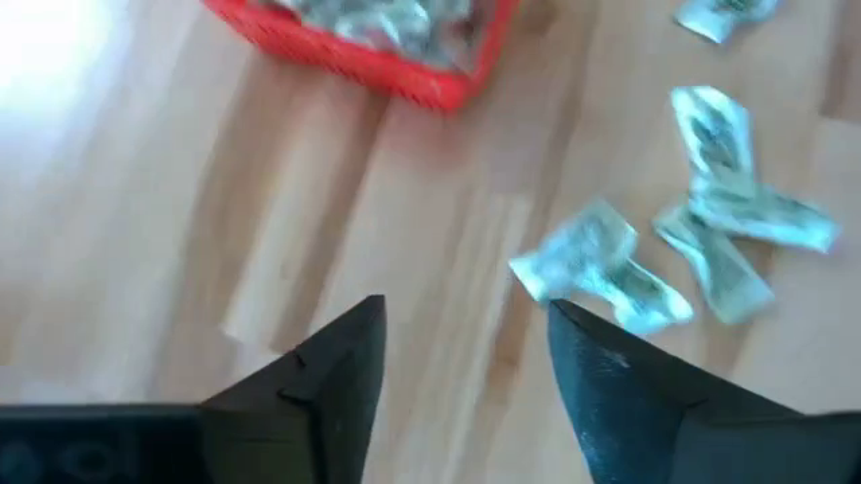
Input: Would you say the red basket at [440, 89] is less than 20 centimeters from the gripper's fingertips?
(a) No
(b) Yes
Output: b
